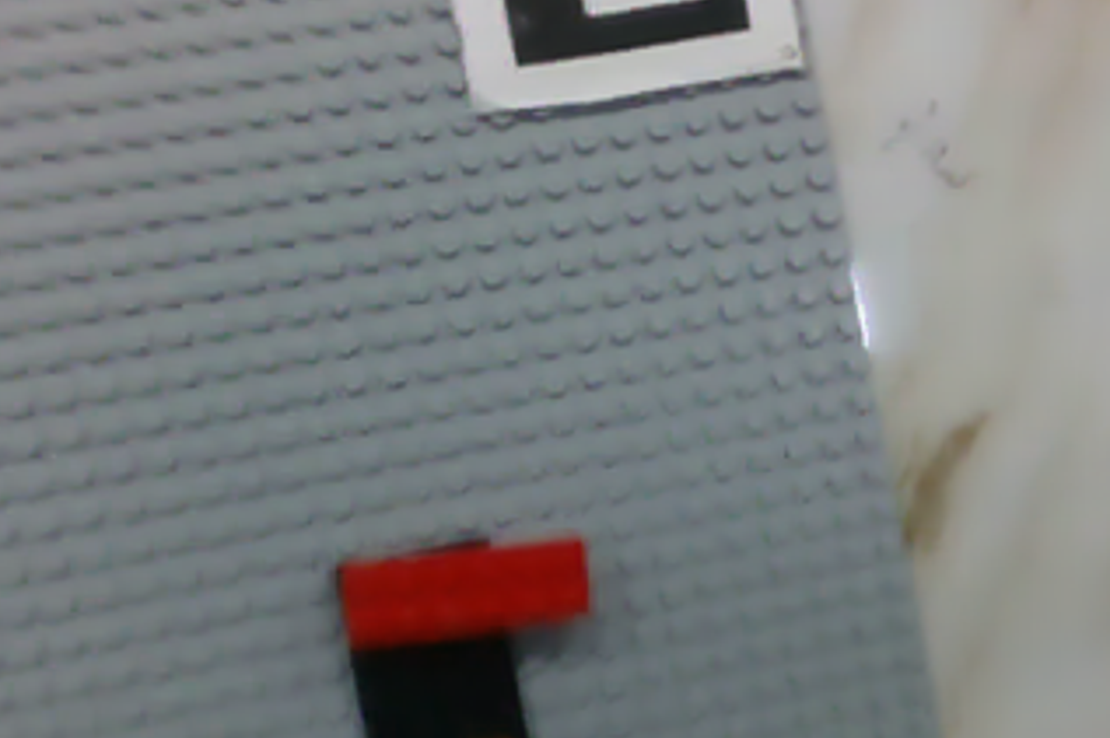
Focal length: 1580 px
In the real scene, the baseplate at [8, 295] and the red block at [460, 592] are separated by 10 cm, point to point.
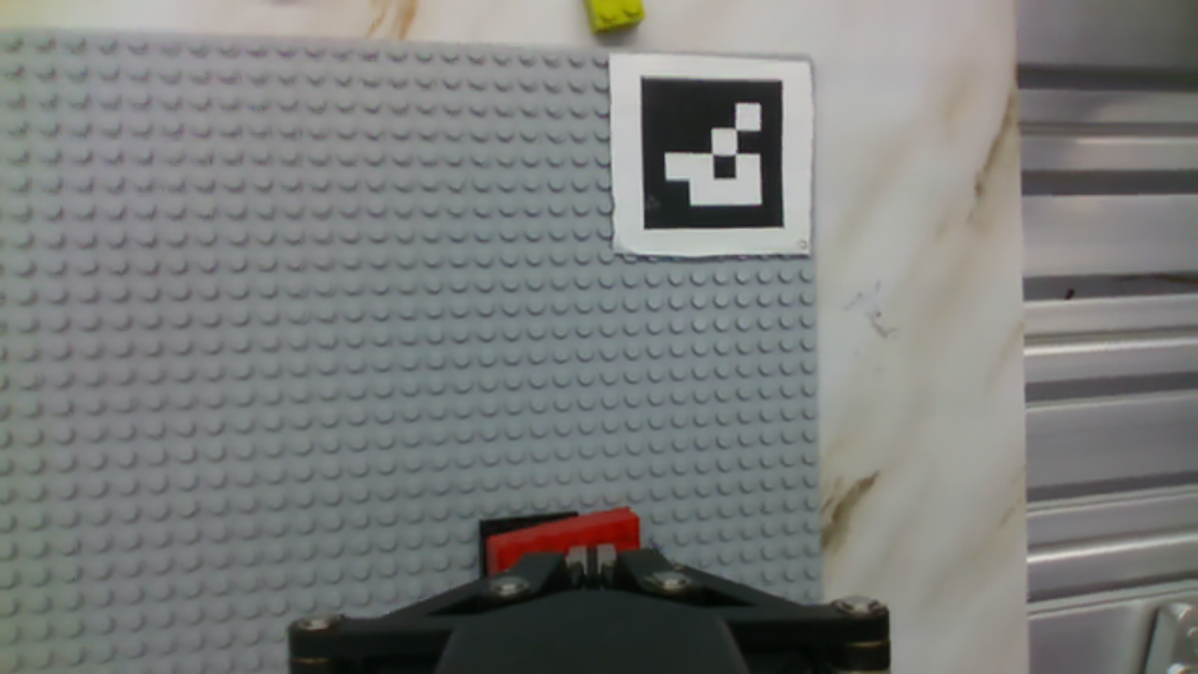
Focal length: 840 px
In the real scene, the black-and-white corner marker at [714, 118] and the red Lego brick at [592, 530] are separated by 14 cm, point to point.
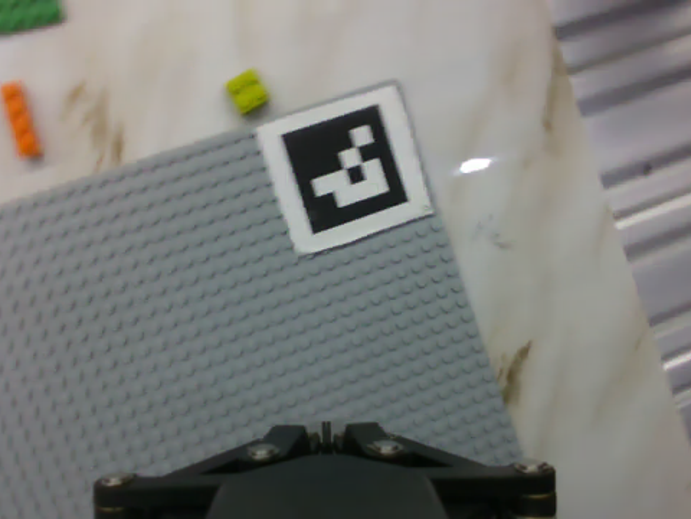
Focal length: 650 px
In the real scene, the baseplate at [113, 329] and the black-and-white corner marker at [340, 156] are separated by 13 cm, point to point.
